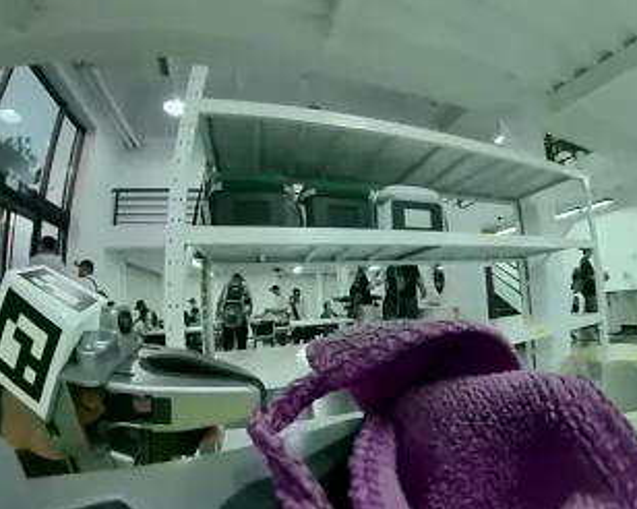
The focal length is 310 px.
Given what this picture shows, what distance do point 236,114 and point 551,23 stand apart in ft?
6.62

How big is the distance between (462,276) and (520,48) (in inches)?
122.08

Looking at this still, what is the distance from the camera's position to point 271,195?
1.15 m

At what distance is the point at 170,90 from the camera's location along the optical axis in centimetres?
555.8

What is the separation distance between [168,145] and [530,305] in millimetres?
7783

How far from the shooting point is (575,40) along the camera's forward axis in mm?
1420

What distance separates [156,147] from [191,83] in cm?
717.8

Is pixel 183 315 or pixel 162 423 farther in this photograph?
pixel 183 315

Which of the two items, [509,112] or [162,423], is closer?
[162,423]

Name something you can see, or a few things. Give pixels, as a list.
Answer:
- cloth [509,501]

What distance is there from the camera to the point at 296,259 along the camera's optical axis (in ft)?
5.14

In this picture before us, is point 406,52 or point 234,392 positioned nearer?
point 234,392

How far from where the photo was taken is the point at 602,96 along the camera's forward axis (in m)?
1.84

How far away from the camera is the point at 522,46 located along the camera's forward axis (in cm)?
163.8

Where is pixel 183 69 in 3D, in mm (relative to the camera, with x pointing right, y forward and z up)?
(-2349, 4854, 2912)

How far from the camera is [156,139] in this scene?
7106 millimetres

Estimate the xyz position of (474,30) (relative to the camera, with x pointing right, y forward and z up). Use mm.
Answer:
(902, 1620, 1510)

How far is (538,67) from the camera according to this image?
1.78m
